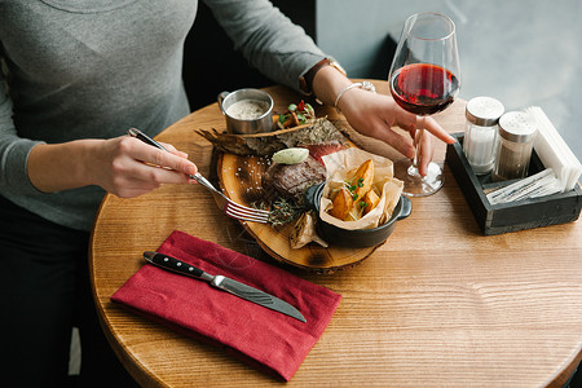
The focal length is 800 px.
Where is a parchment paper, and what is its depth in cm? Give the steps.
Position in the image: (380, 183)
Opposite edges: (323, 157), (391, 212)
Apparent size = √((391 - 323)² + (212 - 157)²) = 87 px
True size ≈ 10.4 cm
Depth = focal length × true size / apparent size = 800 × 10.4 / 87 = 95.6 cm
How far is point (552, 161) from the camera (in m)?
0.95
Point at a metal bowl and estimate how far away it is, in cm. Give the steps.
Position in the image: (355, 234)
Opposite edges: (317, 220), (395, 226)
Apparent size = √((395 - 317)² + (226 - 220)²) = 78 px
True size ≈ 8.8 cm
Depth = focal length × true size / apparent size = 800 × 8.8 / 78 = 90.3 cm
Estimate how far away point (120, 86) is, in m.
1.18
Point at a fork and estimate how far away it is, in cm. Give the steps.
Position in the image: (216, 193)
Opposite edges: (129, 128), (265, 223)
Apparent size = √((265 - 129)² + (223 - 128)²) = 166 px
True size ≈ 20.4 cm
Depth = focal length × true size / apparent size = 800 × 20.4 / 166 = 98.3 cm
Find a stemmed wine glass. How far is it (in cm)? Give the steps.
Position in the image: (424, 87)
Opposite edges: (417, 195), (430, 13)
Apparent size = √((430 - 417)² + (195 - 13)²) = 182 px
True size ≈ 21.7 cm
Depth = focal length × true size / apparent size = 800 × 21.7 / 182 = 95.4 cm
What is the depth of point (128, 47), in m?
1.14
